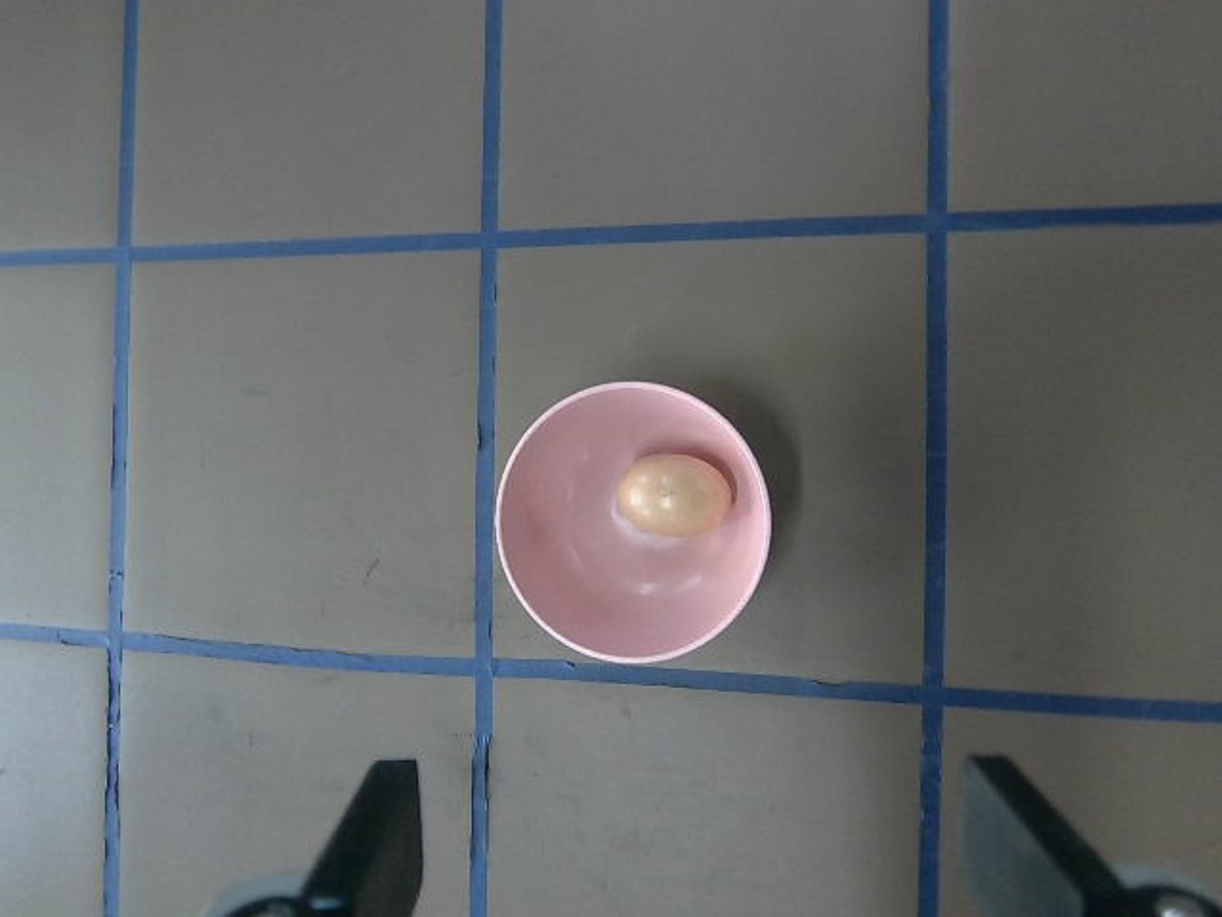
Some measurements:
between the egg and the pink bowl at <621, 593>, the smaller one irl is the egg.
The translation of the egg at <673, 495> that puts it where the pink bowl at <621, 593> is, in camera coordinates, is 0.025 m left, 0.054 m down and 0.035 m forward.
